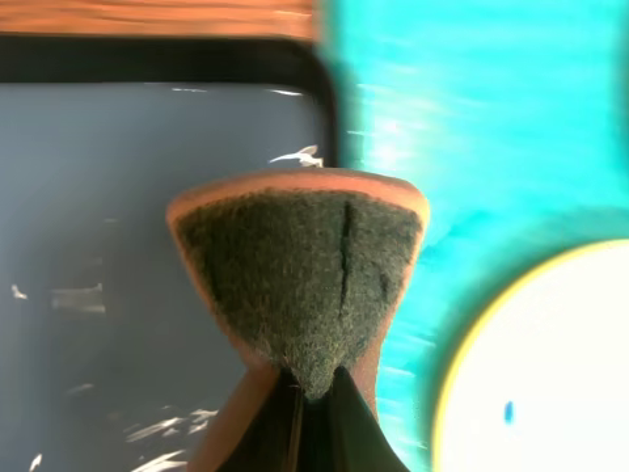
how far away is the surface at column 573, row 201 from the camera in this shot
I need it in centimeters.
21.5
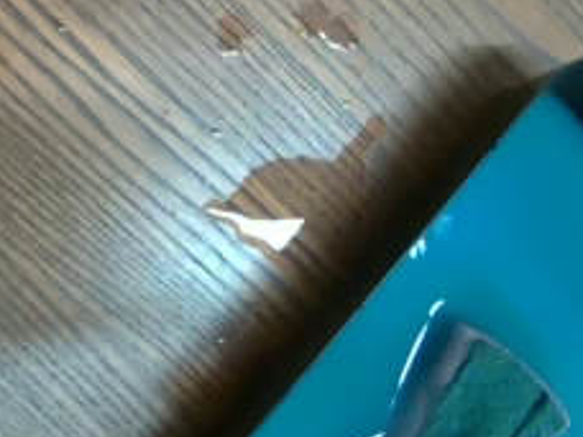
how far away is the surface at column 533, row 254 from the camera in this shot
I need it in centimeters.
31.0
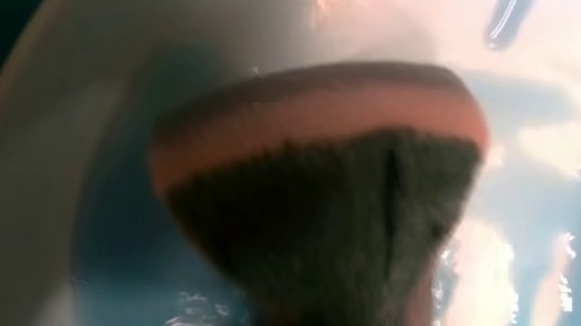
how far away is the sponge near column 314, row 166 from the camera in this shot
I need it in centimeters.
9.2
